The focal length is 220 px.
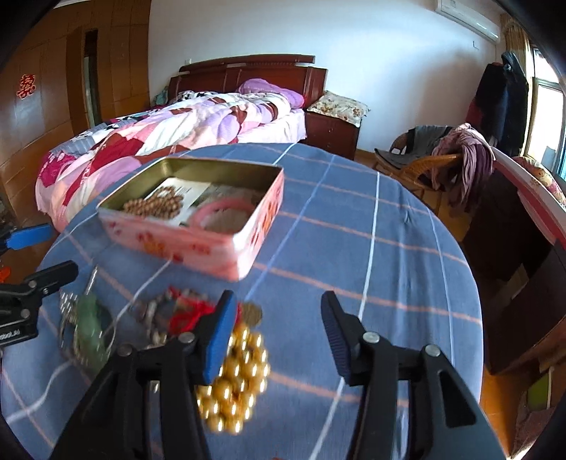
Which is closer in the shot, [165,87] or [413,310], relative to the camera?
[413,310]

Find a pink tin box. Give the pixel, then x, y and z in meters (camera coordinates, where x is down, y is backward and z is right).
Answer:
(198, 244), at (0.002, -0.166, -0.062)

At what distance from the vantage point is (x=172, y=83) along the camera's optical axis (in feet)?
6.780

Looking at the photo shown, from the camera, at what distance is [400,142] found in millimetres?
1114

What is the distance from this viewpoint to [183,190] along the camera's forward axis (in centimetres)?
29.1

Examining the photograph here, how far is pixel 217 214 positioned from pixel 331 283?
0.509 ft

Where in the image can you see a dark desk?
(513, 219)

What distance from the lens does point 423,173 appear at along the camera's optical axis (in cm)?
84.7

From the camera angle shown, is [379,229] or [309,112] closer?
[379,229]

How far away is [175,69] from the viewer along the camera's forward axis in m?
2.066

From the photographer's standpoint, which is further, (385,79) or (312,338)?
(385,79)

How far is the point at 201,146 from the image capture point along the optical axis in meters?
0.671

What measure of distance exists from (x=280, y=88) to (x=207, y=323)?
6.891 ft

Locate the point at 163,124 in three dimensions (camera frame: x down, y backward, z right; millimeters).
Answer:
(-487, -720, -469)

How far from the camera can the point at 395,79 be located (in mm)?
1450

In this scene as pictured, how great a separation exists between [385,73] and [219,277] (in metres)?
2.401

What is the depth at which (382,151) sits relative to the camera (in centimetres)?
108.9

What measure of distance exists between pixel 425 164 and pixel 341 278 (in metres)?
0.901

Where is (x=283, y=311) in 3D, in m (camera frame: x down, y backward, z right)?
(0.055, -0.164, 0.005)
